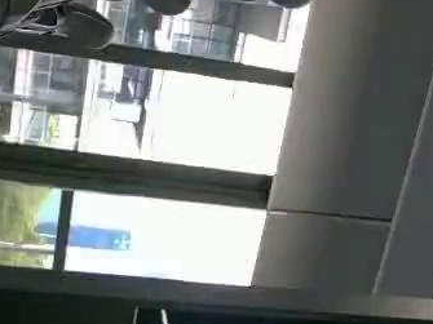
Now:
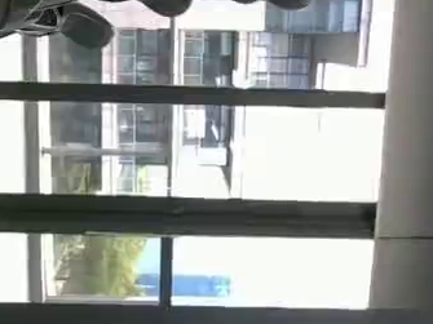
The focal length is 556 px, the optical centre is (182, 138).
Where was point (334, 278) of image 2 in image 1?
[224, 243]
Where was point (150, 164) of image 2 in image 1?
[62, 113]
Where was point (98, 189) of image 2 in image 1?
[6, 133]
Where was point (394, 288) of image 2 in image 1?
[280, 257]
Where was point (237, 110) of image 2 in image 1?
[155, 71]
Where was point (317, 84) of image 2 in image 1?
[236, 54]
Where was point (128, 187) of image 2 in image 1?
[37, 135]
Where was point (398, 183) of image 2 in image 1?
[295, 161]
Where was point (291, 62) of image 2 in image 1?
[214, 28]
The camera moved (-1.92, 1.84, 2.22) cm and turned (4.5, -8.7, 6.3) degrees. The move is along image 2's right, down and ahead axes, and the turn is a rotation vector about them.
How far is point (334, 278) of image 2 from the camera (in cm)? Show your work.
In image 1: (224, 243)
Lens distortion: small
Corrected for the turn = (224, 243) rotated by (-4.5, 8.7, -6.3) degrees = (326, 282)
Parallax in x = 326 - 334 = -8 px, too small to triangulate
Depth by eye ≈ 230.0 cm
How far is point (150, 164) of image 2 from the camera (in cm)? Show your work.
In image 1: (62, 113)
Lens distortion: small
Corrected for the turn = (62, 113) rotated by (-4.5, 8.7, -6.3) degrees = (148, 165)
Parallax in x = 148 - 150 = -2 px, too small to triangulate
Depth by eye ≈ 228.4 cm
